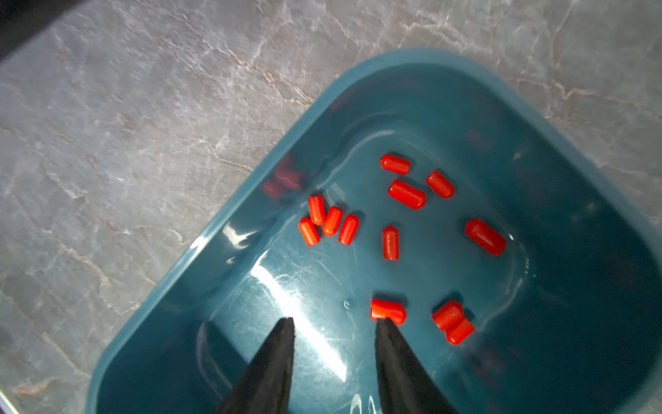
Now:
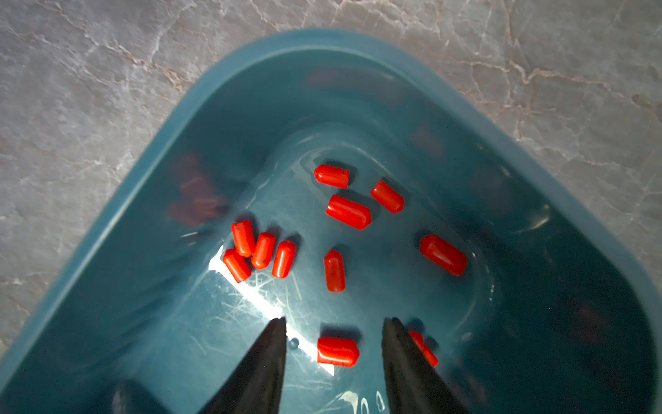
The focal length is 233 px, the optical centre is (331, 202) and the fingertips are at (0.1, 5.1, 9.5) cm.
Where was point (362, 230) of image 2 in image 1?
[417, 211]
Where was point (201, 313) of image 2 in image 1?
[274, 270]
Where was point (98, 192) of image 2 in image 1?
[199, 164]
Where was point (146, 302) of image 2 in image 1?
[233, 257]
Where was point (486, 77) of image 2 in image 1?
[530, 92]
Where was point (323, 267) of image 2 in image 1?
[381, 239]
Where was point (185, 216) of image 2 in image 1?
[275, 191]
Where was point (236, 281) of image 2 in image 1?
[307, 244]
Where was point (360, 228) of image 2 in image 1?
[415, 209]
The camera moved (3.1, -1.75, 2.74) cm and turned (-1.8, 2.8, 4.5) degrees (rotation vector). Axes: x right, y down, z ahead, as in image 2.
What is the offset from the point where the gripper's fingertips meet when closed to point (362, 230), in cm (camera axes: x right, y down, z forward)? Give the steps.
Same point in image 1: (417, 211)
Lens distortion: small
Without the rotation = (417, 211) rotated by (1.8, -2.8, -4.5) degrees = (404, 197)
Shift in x = 404 − 362 = 42 px
Pixels from centre = 404 − 331 = 73 px
Depth = (focal length × move right − pixels from centre × move ahead) / shift = (233 × 3.1 − 73 × 2.74) / 42 = (722.3 − 200.02) / 42 = 522.28 / 42 = 12.4 cm
Right of the camera = (x − centre x) × depth / focal length = (362 − 331) × 12.4 / 233 = 1.6 cm
Down from the camera = (y − centre y) × depth / focal length = (230 − 202) × 12.4 / 233 = 1.5 cm
From the fingertips = (right, down, depth) − fingertips = (1.6, 1.5, 12.4) − (0.1, 5.1, 9.5) = (1.5, -3.6, 2.9) cm
Would the fingertips close on that exact spot? no
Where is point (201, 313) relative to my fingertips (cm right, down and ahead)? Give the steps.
Same point in image 1: (274, 270)
Lens distortion: small
Without the rotation = (274, 270) rotated by (1.8, -2.8, -4.5) degrees = (268, 268)
Shift in x = 268 − 201 = 67 px
Pixels from centre = 268 − 331 = -63 px
Depth = (focal length × move right − pixels from centre × move ahead) / shift = (233 × 3.1 − (-63) × 2.74) / 67 = (722.3 − (-172.62)) / 67 = 894.92 / 67 = 13.4 cm
Right of the camera ≈ -7.5 cm
Down from the camera ≈ 6.0 cm
From the fingertips = (right, down, depth) − fingertips = (-7.5, 6.0, 13.4) − (0.1, 5.1, 9.5) = (-7.6, 0.9, 3.9) cm
Would the fingertips close on that exact spot? no
